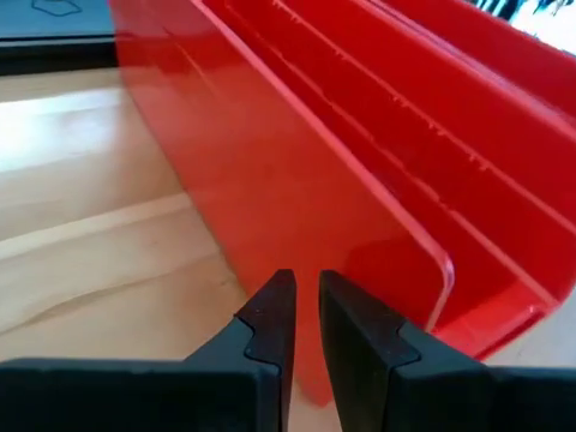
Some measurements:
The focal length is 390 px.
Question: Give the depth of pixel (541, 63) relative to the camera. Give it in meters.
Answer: 0.235 m

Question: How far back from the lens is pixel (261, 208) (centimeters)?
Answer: 14.2 cm

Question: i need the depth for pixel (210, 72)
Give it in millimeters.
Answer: 147 mm

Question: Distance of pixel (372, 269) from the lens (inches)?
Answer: 3.8 in

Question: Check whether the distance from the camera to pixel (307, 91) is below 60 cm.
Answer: Yes

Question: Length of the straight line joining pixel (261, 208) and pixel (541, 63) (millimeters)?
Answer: 201 mm

